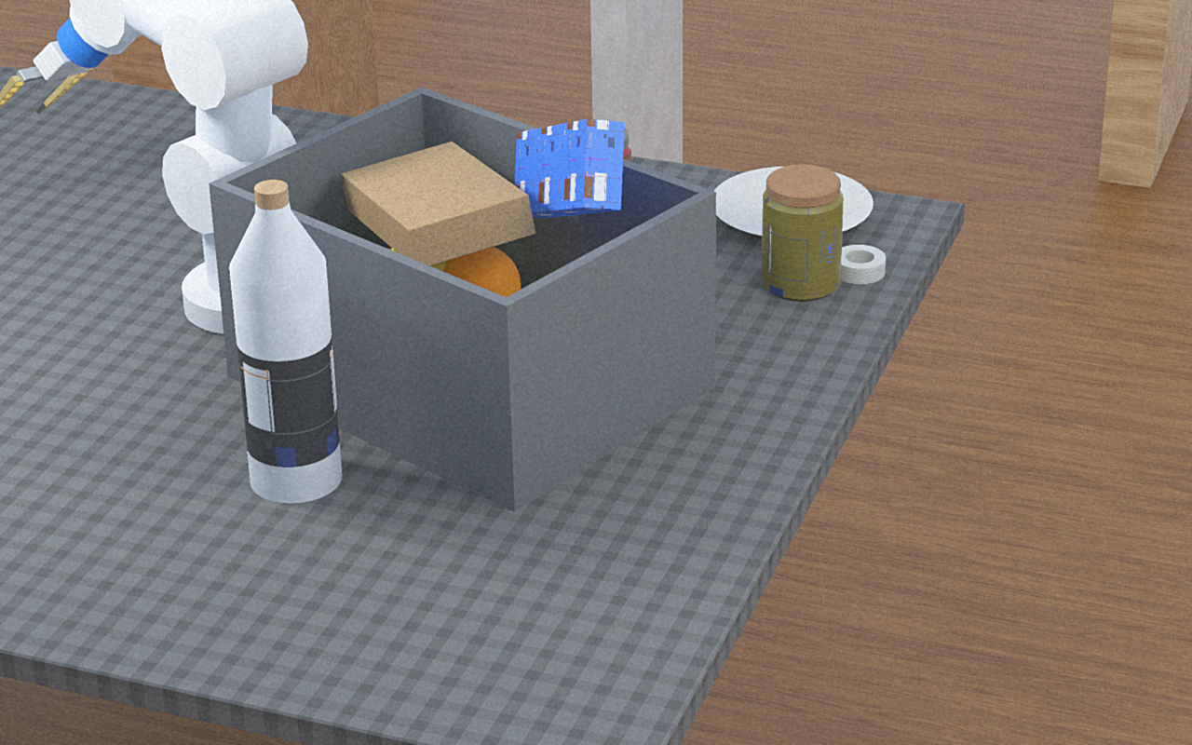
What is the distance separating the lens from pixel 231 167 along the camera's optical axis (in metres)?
2.704

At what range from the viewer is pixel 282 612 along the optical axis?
2.350 meters

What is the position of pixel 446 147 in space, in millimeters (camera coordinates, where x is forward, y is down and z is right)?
(2727, -232, -154)

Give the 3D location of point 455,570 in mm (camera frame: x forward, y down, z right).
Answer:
(2402, 180, -127)

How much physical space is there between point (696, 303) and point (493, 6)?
2.733 metres

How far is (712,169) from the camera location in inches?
122.88

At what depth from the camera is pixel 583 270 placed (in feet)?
8.023

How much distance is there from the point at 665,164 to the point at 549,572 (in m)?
0.861

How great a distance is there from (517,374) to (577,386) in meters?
0.096

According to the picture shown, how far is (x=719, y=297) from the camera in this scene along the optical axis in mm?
2845

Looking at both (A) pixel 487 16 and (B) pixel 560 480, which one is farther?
(A) pixel 487 16

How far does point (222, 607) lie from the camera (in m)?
2.358

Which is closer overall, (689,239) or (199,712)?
(199,712)

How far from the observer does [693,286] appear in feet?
8.501

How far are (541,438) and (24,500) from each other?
498mm

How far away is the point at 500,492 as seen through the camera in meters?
2.488

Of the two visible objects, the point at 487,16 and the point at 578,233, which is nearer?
the point at 578,233
